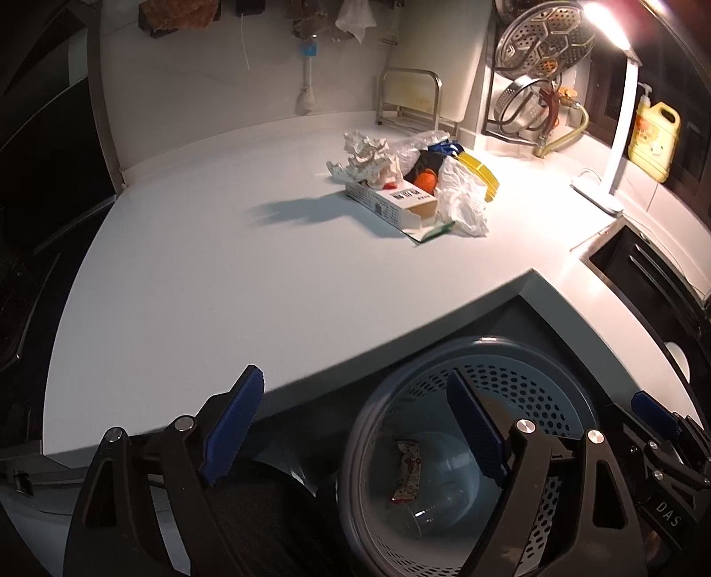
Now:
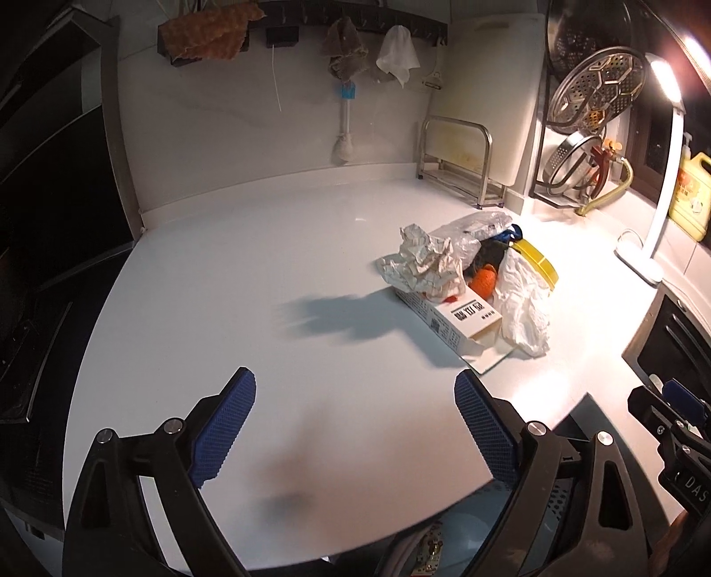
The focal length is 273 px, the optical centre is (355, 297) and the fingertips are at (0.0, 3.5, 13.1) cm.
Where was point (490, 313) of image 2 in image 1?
[426, 196]
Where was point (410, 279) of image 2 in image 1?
[352, 170]
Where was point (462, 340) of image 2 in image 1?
[400, 213]
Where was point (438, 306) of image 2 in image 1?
[379, 191]
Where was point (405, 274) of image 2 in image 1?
[349, 168]
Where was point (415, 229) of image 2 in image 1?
[355, 133]
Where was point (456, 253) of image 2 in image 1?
[394, 153]
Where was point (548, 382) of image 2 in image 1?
[488, 255]
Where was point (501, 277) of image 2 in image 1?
[440, 178]
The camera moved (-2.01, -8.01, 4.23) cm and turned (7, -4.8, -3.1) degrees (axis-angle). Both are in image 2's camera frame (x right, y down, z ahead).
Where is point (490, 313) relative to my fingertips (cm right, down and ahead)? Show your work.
Match in image 1: (426, 196)
Lens distortion: too large to triangulate
Depth: about 21.8 cm
Right of the camera: about 11.8 cm
Down from the camera: about 1.4 cm
Offset = (right, down, depth) - fingertips = (11.8, 1.4, 21.8) - (0.0, 3.5, 13.1) = (11.8, -2.1, 8.7) cm
Is that point where the fingertips would close? no
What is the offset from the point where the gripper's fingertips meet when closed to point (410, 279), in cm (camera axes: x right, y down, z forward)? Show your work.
Match in image 1: (352, 170)
Lens distortion: too large to triangulate
Depth: about 22.3 cm
Right of the camera = (x - centre x) * depth / focal length = (410 - 355) * 22.3 / 273 = 4.5 cm
Down from the camera = (y - centre y) * depth / focal length = (279 - 297) * 22.3 / 273 = -1.5 cm
Offset = (right, down, depth) - fingertips = (4.5, -1.5, 22.3) - (0.0, 3.5, 13.1) = (4.5, -5.0, 9.2) cm
Is that point where the fingertips would close? no
